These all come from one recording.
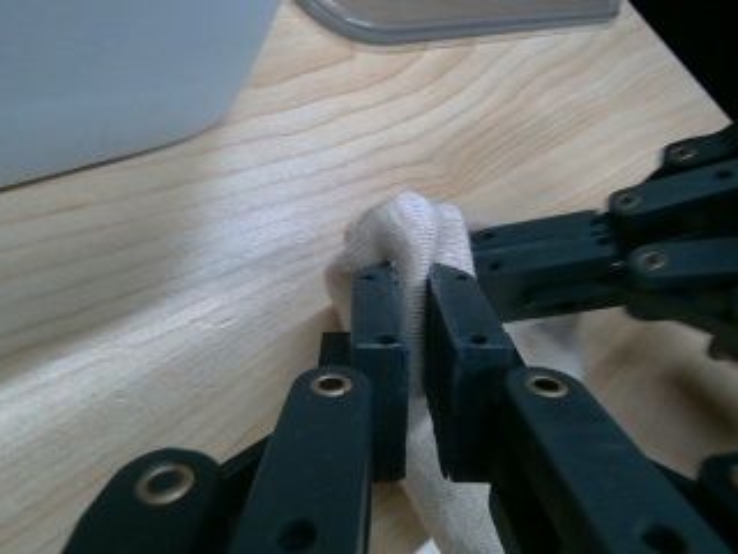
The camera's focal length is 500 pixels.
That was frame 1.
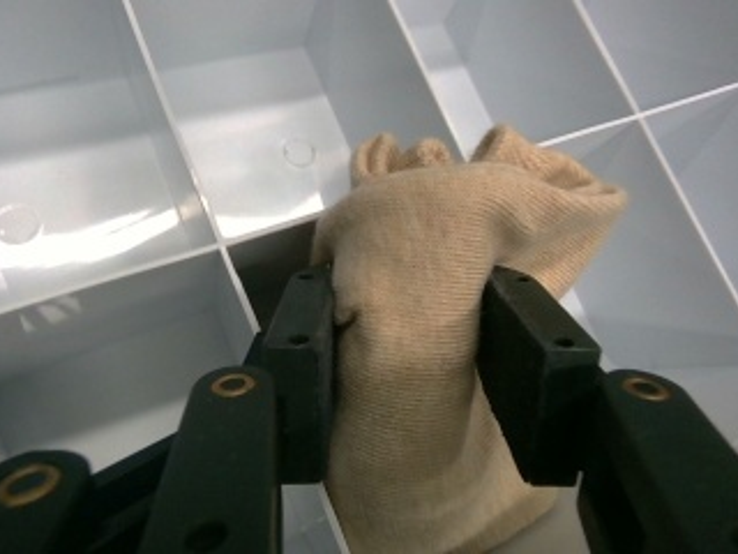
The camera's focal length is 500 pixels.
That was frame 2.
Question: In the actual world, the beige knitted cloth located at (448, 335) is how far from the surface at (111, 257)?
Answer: Around 105 mm.

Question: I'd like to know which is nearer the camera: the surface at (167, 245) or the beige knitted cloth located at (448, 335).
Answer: The beige knitted cloth located at (448, 335).

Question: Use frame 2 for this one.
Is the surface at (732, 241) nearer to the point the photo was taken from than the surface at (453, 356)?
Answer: no

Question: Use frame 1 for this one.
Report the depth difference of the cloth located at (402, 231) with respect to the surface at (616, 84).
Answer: My estimate is -233 mm.

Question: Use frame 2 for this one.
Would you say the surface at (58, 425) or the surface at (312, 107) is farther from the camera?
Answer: The surface at (312, 107) sits farther back.

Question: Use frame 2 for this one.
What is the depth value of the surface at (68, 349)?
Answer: Close to 124 mm.

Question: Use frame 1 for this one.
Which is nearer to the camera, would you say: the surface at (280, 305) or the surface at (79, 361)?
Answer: The surface at (79, 361) is the nearer one.

